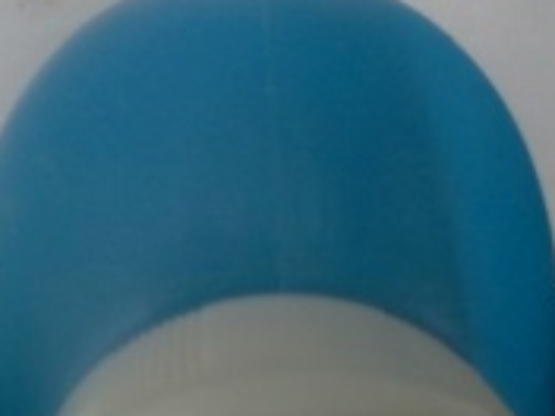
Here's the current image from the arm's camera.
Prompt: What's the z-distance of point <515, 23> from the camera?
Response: 243 mm

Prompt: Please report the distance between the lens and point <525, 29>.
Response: 244 mm

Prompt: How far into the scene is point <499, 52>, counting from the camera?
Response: 245 mm

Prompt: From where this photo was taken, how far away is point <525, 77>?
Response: 248 mm

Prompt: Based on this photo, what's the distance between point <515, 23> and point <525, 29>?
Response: 4 mm

